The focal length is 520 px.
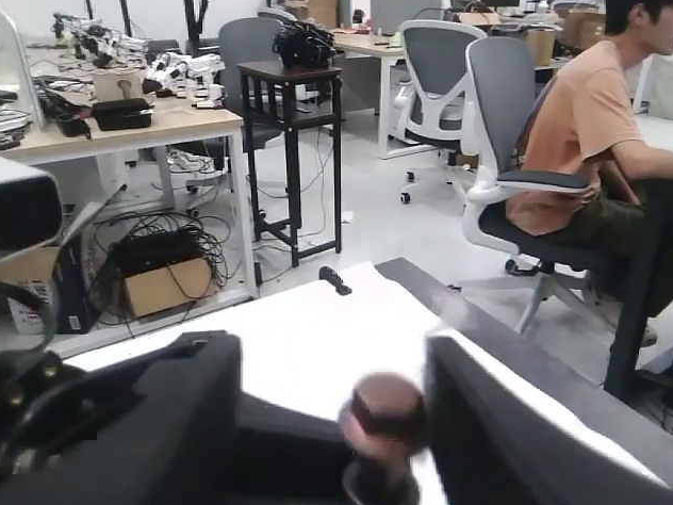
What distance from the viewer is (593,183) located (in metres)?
1.60

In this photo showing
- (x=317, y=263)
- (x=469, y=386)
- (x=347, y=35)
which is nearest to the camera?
(x=469, y=386)

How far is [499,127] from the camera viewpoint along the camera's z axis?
5.426 ft

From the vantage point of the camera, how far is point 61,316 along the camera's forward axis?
185.4cm

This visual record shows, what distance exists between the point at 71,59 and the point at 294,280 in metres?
1.85

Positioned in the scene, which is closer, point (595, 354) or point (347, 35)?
point (595, 354)

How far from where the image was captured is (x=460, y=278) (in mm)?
2239

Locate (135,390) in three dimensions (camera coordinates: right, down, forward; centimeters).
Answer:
(-6.0, 4.1, 15.9)

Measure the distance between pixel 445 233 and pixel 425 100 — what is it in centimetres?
70.9

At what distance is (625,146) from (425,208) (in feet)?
5.30

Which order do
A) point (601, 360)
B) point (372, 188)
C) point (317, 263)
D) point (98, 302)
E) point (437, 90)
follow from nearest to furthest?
1. point (601, 360)
2. point (98, 302)
3. point (317, 263)
4. point (437, 90)
5. point (372, 188)

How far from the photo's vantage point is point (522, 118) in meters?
1.74

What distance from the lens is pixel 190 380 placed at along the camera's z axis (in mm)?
94

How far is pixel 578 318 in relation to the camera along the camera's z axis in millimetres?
2006

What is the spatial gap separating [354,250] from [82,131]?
1297mm

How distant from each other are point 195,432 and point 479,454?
0.151 ft

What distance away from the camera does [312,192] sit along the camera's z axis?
306.0 cm

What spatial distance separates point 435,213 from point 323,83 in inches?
42.37

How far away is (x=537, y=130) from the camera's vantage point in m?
1.59

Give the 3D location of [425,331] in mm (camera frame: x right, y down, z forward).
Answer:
(123, 109, 726)

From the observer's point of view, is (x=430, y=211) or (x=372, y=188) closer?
(x=430, y=211)

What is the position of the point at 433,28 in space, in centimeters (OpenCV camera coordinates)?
(45.2, -104.1, 239.3)
